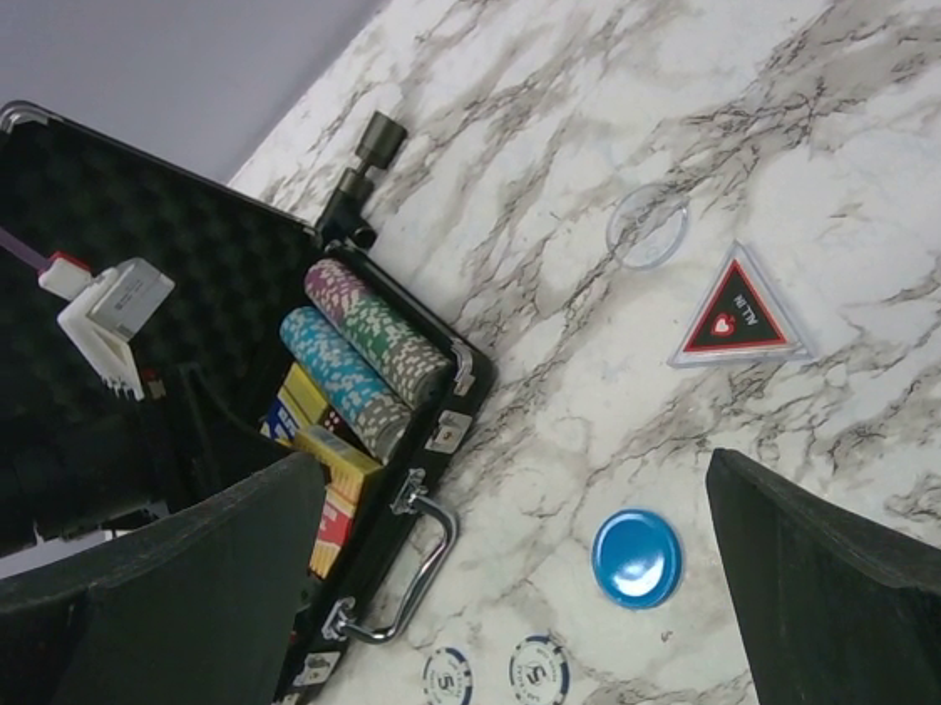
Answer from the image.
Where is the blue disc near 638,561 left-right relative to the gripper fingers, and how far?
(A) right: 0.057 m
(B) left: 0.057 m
A

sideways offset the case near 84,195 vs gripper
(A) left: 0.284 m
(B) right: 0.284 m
A

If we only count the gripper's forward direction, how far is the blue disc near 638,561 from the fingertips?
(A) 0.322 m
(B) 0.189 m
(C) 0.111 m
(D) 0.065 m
D

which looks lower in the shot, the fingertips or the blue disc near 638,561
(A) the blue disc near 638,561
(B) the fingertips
A

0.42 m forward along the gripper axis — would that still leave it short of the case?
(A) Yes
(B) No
B

